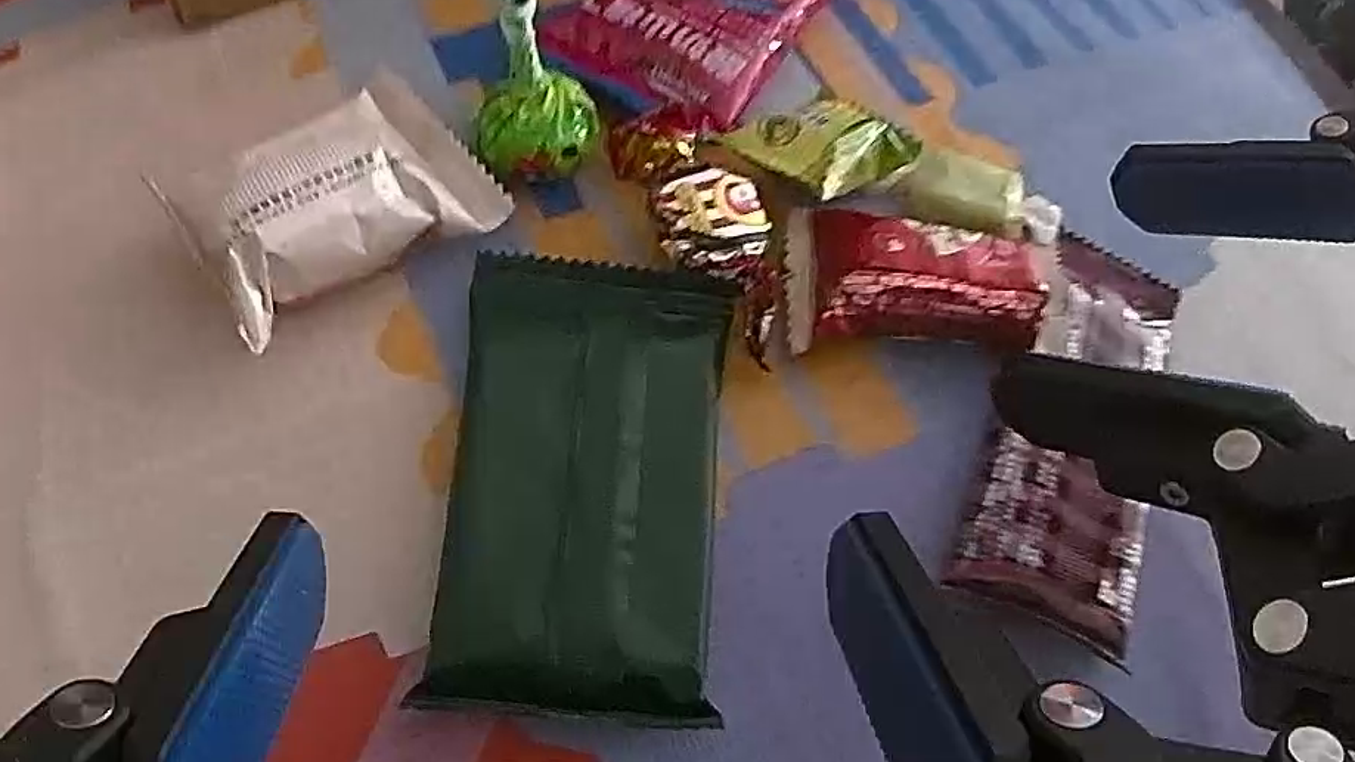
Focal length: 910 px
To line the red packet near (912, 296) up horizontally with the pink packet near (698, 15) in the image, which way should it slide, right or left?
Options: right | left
left
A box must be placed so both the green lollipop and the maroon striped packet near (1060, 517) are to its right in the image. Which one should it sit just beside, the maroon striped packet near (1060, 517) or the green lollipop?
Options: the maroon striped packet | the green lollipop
the green lollipop
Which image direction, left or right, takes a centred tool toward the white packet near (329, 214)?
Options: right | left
left
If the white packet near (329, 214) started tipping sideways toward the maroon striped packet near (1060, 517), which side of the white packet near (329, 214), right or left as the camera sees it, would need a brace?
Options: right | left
right
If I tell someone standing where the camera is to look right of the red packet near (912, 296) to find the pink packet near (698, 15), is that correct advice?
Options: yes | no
no
